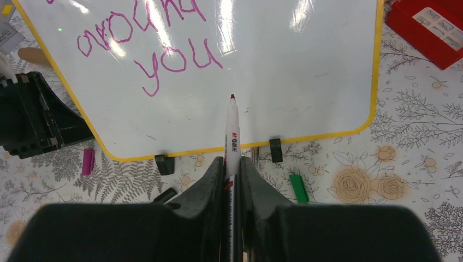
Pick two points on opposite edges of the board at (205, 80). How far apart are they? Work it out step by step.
Real span ≈ 35.5 cm
Edge pixels: (61, 80), (377, 80)
Apparent span = 377 - 61 = 316 px
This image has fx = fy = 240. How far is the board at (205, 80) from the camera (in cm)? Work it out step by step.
Distance from the camera = focal length * real span / apparent span = 240 * 35.5 / 316 = 27.0 cm
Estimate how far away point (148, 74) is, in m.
0.263
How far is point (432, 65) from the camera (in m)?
0.293
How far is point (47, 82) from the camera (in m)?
0.447
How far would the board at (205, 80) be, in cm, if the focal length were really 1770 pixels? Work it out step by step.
Distance from the camera = focal length * real span / apparent span = 1770 * 35.5 / 316 = 198.8 cm
